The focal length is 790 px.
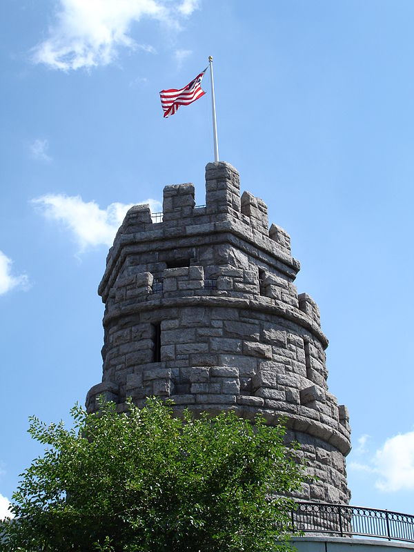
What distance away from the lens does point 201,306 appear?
1625 centimetres

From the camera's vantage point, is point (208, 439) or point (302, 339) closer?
point (208, 439)

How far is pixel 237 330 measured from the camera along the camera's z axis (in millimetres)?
16156

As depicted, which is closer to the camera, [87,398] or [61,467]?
[61,467]

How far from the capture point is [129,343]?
16.6 meters

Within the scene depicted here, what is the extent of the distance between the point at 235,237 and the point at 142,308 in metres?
2.61

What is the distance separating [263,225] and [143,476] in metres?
8.25

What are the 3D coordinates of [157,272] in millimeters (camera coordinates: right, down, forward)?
(-1077, -83, 17312)

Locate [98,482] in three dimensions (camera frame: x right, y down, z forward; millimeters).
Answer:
(-1593, 3028, 11617)

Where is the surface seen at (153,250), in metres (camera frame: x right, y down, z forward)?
(-1.19, -0.56, 17.58)

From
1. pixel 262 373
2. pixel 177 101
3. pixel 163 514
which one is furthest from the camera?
pixel 177 101

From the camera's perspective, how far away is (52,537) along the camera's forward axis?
1162cm

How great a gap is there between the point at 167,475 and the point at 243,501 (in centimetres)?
116

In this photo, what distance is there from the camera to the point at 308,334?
58.1 ft

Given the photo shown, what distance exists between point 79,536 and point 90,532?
19 cm

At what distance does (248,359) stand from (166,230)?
140 inches

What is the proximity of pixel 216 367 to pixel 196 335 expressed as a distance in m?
0.80

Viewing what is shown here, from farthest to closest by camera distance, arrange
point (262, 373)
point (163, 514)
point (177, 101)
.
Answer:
1. point (177, 101)
2. point (262, 373)
3. point (163, 514)

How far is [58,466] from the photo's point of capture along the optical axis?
39.9 ft

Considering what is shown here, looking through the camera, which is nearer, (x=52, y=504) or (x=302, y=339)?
(x=52, y=504)

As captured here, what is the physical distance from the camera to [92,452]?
12.0 meters

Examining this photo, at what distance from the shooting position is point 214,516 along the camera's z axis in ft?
36.7

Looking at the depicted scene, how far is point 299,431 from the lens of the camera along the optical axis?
15.9m
